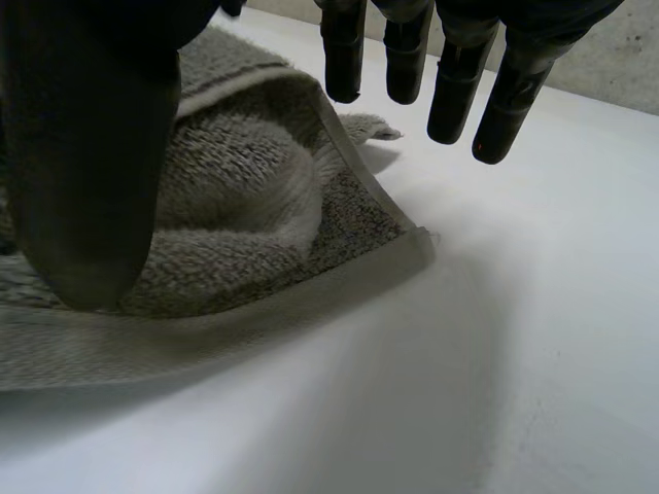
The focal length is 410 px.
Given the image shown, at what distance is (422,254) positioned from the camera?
0.277 m

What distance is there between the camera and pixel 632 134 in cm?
45.4

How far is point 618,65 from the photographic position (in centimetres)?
51.6

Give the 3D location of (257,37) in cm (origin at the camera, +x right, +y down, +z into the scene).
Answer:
(-10.7, -32.5, 63.5)

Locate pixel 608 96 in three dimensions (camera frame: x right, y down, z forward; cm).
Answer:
(37.6, -19.7, 53.5)

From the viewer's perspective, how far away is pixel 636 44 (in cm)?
49.8

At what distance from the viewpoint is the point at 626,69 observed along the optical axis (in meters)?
0.513

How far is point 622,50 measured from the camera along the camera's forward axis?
50.9 centimetres

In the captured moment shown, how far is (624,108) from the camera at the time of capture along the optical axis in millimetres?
520

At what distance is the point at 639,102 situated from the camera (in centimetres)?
51.8

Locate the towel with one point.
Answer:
(238,196)
